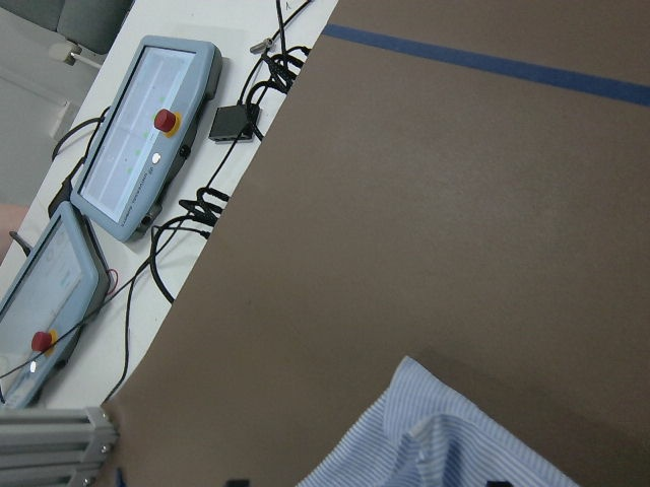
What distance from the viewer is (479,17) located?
0.299 meters

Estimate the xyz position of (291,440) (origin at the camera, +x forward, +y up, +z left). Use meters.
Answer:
(0.293, -0.124, 0.021)

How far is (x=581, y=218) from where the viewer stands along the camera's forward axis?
230 millimetres

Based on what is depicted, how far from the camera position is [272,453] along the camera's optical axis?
29.9cm

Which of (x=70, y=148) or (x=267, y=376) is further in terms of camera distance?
(x=70, y=148)

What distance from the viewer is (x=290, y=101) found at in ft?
1.259

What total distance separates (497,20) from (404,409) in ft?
0.781

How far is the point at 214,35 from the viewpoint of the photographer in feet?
2.262

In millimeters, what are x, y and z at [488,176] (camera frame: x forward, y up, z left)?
(265, 37, -91)

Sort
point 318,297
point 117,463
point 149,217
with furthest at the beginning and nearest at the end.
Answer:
point 149,217
point 117,463
point 318,297

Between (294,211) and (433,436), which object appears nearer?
(433,436)

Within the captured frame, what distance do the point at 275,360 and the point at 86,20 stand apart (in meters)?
1.713

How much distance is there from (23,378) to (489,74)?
73.4 centimetres

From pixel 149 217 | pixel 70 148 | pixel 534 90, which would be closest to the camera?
pixel 534 90

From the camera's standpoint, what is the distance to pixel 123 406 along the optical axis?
1.300 feet

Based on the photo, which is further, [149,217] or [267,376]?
[149,217]

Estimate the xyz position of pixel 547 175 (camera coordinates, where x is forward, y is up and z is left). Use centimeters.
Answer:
(24.6, 3.5, -11.6)

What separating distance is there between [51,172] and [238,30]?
1.684ft

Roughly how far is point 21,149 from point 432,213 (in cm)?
213.0

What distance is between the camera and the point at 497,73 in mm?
280

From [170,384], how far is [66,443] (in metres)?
0.086

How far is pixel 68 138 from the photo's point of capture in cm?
91.2

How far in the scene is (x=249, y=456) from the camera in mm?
309
